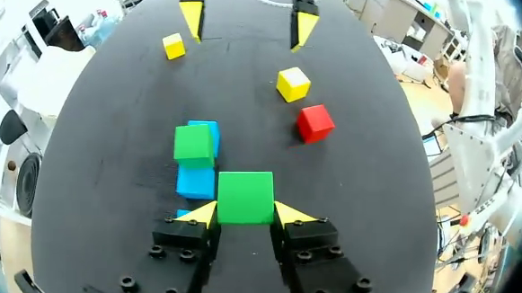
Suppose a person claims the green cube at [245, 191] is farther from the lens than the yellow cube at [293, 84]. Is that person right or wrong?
wrong
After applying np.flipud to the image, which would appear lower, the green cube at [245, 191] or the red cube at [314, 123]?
the red cube
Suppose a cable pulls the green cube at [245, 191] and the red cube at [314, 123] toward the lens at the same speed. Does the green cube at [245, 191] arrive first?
yes
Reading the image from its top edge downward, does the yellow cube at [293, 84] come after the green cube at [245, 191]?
no
